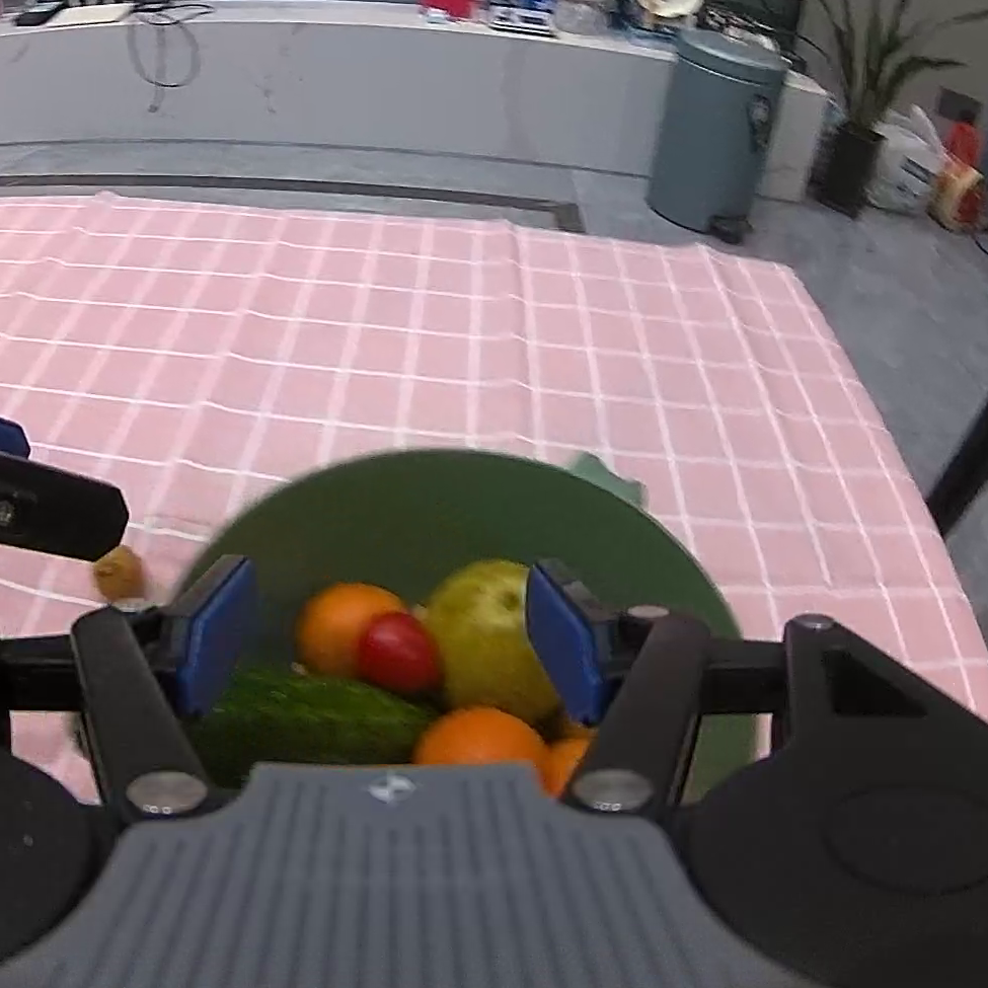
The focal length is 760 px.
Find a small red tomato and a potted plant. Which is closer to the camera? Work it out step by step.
Small red tomato: at (397, 650), depth ~ 24.0 cm
Potted plant: at (858, 54), depth ~ 156.4 cm
Comparison: 24.0 < 156.4
Closer to the camera: small red tomato
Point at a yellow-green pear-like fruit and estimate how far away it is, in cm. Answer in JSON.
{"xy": [485, 647], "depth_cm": 23.7}
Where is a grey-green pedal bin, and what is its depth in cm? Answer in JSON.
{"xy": [712, 131], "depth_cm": 137.5}
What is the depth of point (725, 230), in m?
1.488
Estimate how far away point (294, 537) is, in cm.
26.0
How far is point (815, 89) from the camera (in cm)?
149.4
